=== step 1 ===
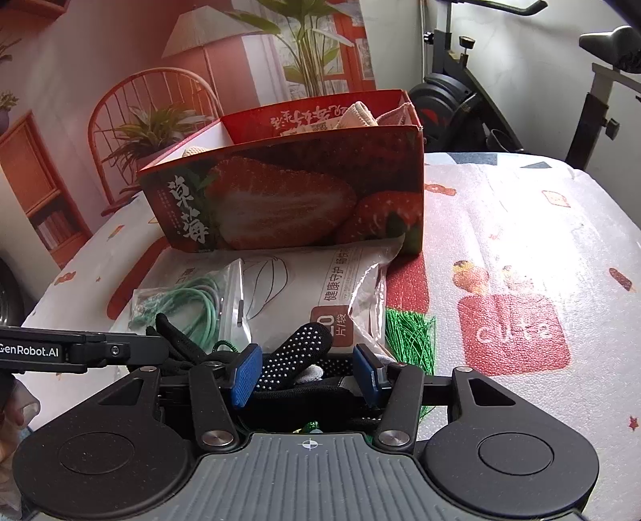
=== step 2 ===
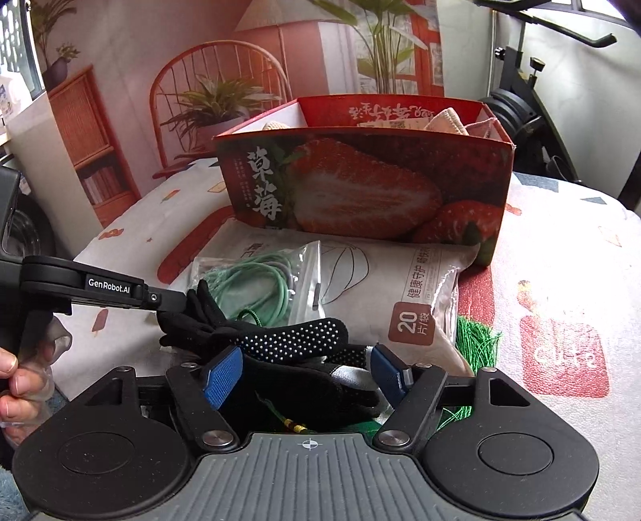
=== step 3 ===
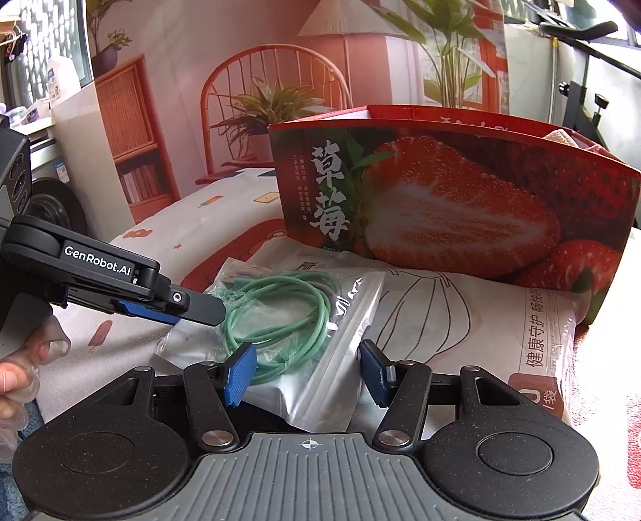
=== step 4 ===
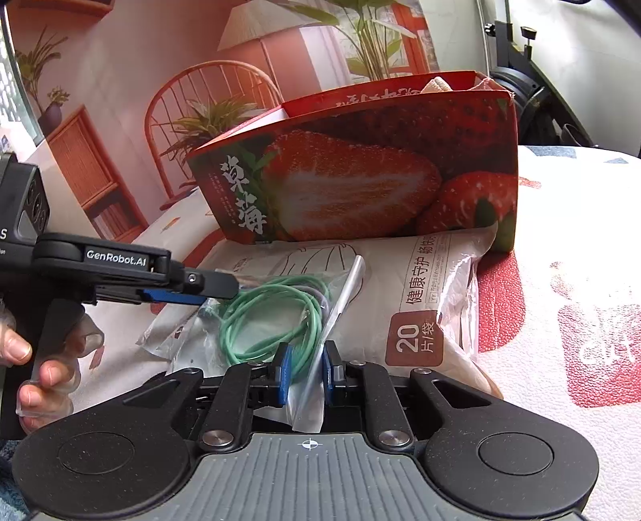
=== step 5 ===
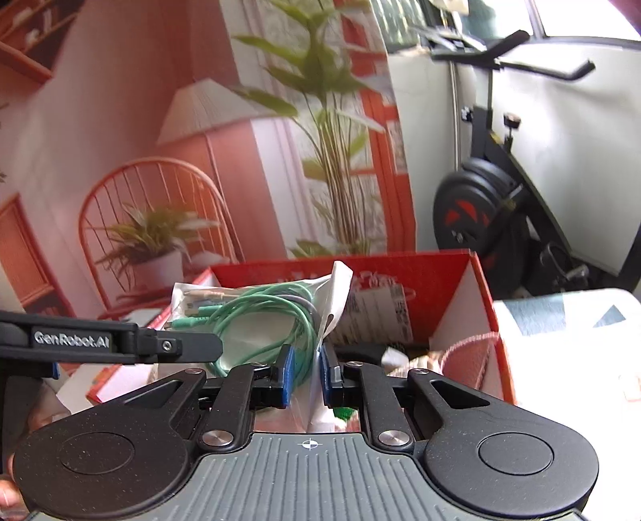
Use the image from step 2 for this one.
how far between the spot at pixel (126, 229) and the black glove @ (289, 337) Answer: 47.1 cm
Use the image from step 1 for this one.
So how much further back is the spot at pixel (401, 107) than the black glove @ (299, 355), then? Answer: 13.9 cm
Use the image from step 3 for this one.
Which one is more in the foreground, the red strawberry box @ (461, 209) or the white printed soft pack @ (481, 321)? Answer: The white printed soft pack
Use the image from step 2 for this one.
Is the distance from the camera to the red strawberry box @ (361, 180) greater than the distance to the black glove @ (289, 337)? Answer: Yes
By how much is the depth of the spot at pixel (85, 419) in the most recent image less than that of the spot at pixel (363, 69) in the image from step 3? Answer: 58.0 cm
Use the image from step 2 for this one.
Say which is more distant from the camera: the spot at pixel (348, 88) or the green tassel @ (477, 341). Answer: The spot at pixel (348, 88)
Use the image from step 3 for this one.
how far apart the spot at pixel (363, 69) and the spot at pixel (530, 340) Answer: 77.3 cm
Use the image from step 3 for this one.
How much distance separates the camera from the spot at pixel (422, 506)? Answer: 3.7 cm
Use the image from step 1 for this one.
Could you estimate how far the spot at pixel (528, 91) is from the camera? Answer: 69.6 cm
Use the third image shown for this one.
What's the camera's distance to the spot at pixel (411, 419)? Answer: 6.4 cm
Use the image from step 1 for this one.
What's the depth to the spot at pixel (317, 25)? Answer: 64.3 cm
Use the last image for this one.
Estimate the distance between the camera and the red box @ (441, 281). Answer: 27.7 cm
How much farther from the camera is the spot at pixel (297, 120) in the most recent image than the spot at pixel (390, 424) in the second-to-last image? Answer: 58.1 cm
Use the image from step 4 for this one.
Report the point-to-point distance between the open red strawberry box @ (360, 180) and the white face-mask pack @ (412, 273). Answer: 9.2 cm
